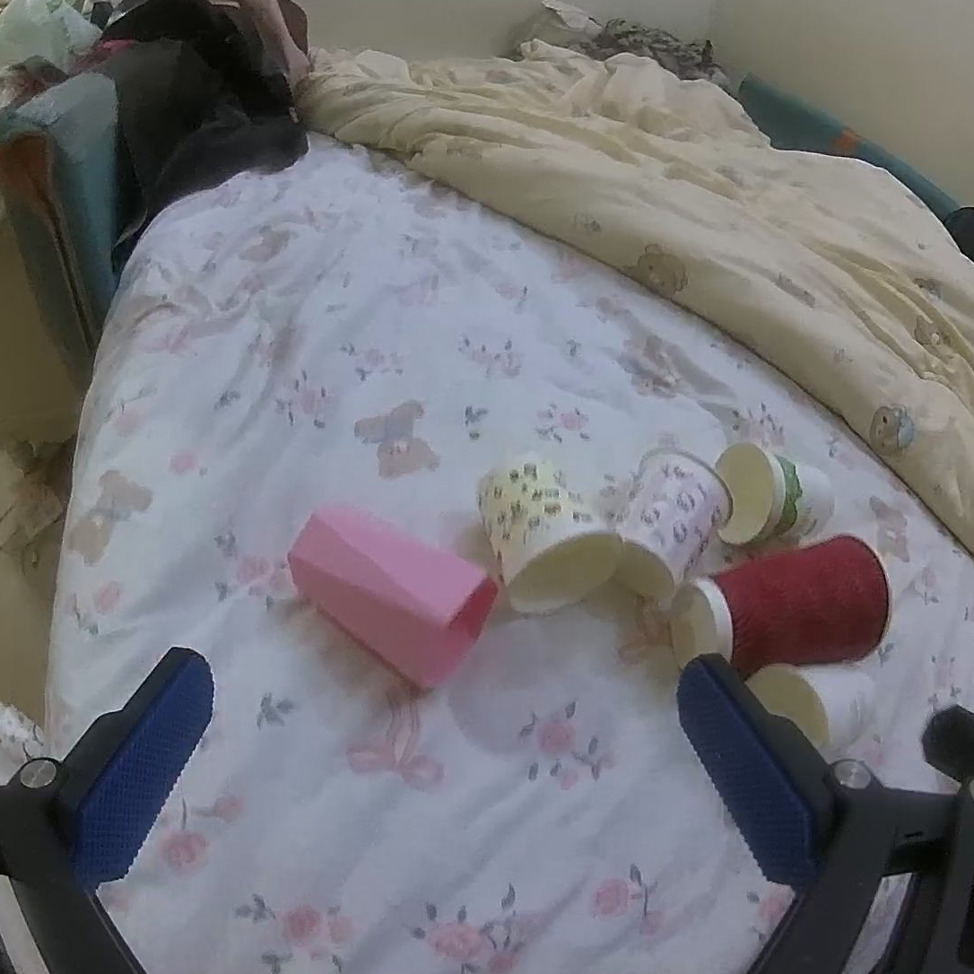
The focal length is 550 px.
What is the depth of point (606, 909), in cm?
20.6
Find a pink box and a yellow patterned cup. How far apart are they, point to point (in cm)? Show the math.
Pink box: pixel (418, 604), depth ≈ 23.8 cm
Yellow patterned cup: pixel (552, 543), depth ≈ 26.4 cm
Offset across the image ≈ 6.8 cm
Depth offset = 26.4 − 23.8 = 2.6 cm
Distance = √(offset across the image² + depth offset²) = √(6.8² + 2.6²) = 7.3 cm
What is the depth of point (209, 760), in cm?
22.2
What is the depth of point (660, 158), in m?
0.676
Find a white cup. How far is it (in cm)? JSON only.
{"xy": [676, 507], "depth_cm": 29.6}
